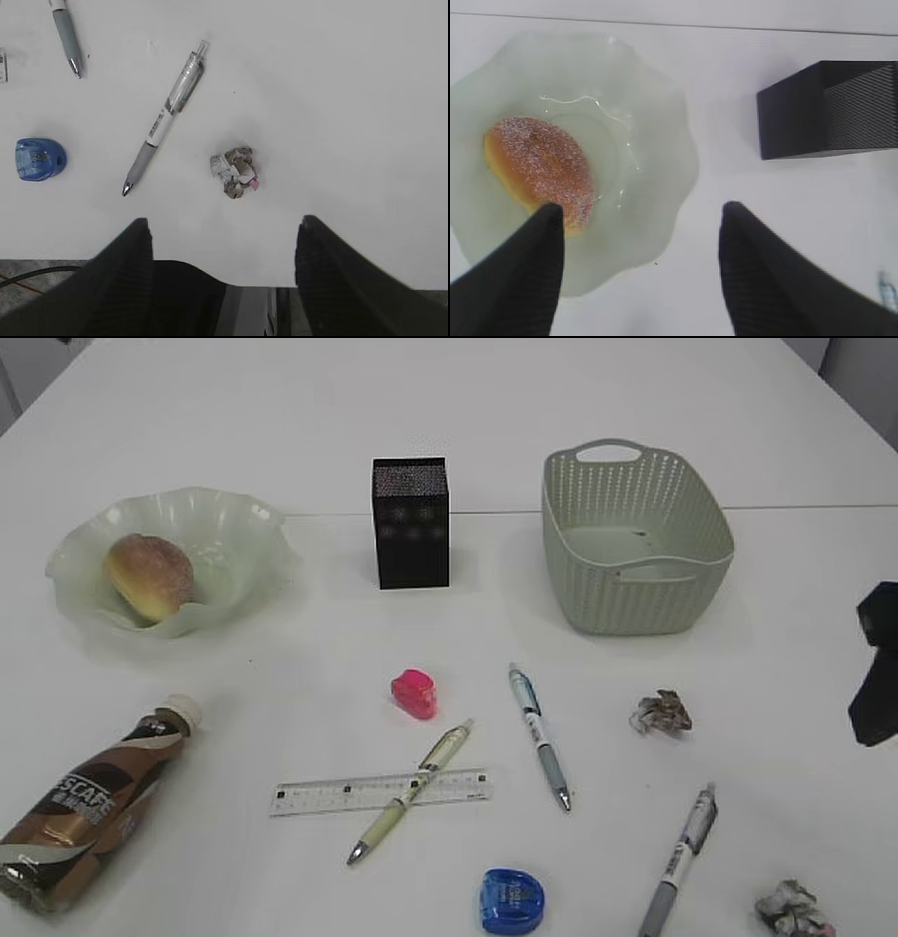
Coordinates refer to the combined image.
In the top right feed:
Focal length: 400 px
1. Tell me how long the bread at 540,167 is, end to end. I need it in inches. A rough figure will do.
4 inches
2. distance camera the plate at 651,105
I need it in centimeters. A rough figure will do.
37 centimeters
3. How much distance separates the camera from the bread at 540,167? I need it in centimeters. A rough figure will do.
31 centimeters
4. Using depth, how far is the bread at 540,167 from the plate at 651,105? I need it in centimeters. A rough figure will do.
12 centimeters
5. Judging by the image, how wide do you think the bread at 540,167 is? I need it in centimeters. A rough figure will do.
7 centimeters
